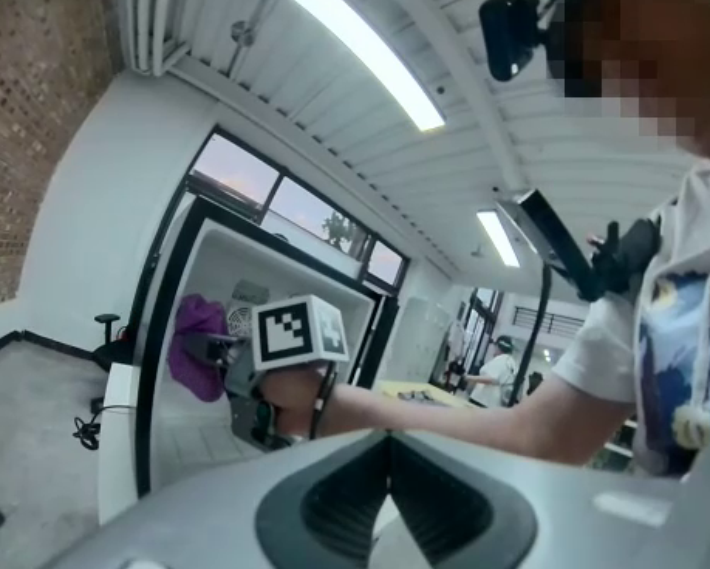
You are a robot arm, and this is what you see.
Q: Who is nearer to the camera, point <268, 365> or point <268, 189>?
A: point <268, 365>
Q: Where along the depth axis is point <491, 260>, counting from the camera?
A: 10.4 ft
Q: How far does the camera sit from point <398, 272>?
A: 12.1 ft
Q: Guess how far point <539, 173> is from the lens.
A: 4.7 ft
